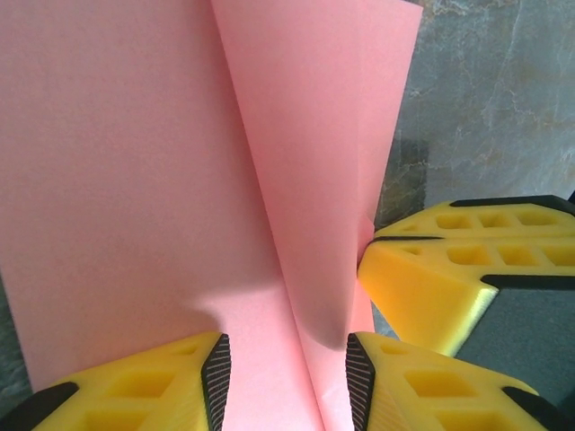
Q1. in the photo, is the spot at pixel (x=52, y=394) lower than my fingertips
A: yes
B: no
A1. A: yes

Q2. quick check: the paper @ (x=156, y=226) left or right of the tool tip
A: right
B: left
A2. B: left

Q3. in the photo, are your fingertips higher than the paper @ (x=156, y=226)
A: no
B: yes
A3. A: no

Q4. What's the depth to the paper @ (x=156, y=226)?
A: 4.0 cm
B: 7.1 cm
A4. B: 7.1 cm

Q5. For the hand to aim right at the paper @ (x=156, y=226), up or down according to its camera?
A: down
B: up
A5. B: up

